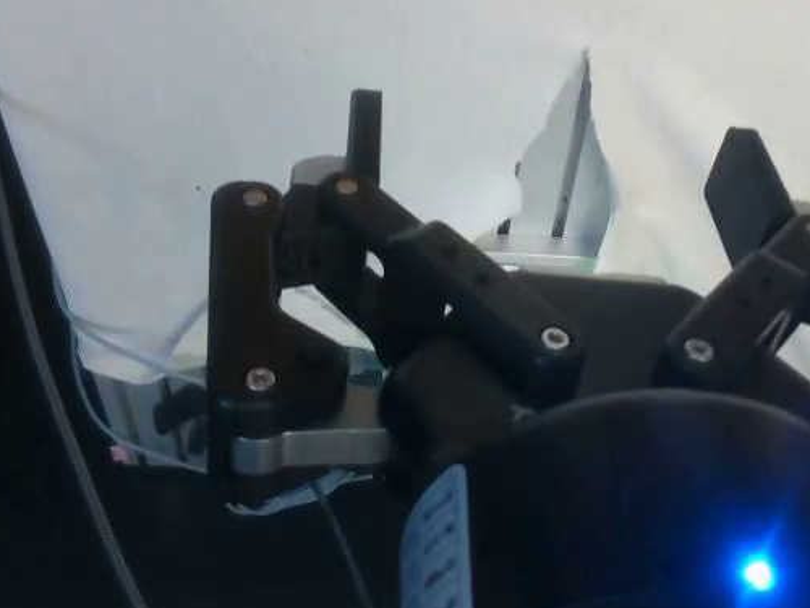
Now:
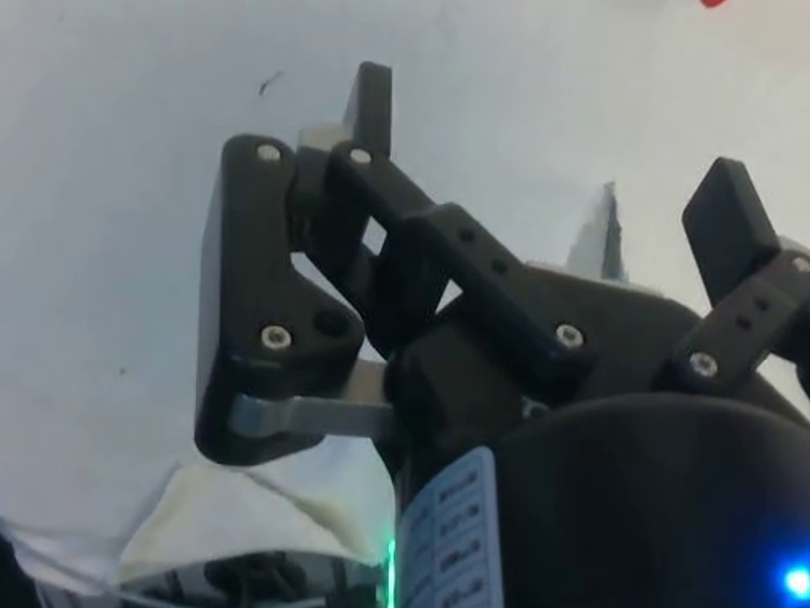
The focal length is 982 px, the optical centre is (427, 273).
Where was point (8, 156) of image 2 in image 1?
[140, 2]
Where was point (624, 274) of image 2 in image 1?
[591, 121]
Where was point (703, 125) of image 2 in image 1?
[655, 8]
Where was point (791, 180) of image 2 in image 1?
[715, 54]
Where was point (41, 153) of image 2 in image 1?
[165, 1]
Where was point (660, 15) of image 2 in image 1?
out of view
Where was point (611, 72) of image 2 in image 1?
out of view
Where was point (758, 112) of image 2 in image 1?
[695, 0]
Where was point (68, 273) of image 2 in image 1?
[169, 101]
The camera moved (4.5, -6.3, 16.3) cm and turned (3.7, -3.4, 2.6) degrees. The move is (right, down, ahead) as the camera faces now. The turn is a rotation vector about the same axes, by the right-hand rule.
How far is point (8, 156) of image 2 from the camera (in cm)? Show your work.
In image 1: (140, 2)
Lens distortion: small
Corrected for the turn = (140, 2) rotated by (-3.7, 3.4, -2.6) degrees = (196, 84)
Disparity in x = 196 - 8 = 188 px
Pixels from centre = 196 - 427 = -231 px
Depth = (focal length × move right - pixels from centre × move ahead) / disparity = (982 × 4.5 - (-231) × 16.3) / 188 = (4419 - (-3765.3)) / 188 = 8184.3 / 188 = 43.5 cm
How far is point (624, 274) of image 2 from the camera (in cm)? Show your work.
In image 1: (591, 121)
Lens distortion: small
Corrected for the turn = (591, 121) rotated by (-3.7, 3.4, -2.6) degrees = (644, 175)
Disparity in y = 175 - 274 = -99 px
Pixels from centre = 175 - 273 = -98 px
Depth = (focal length × move down - pixels from centre × move ahead) / disparity = (982 × (-6.3) - (-98) × 16.3) / (-99) = (-6186.6 - (-1597.4)) / (-99) = -4589.2 / (-99) = 46.4 cm
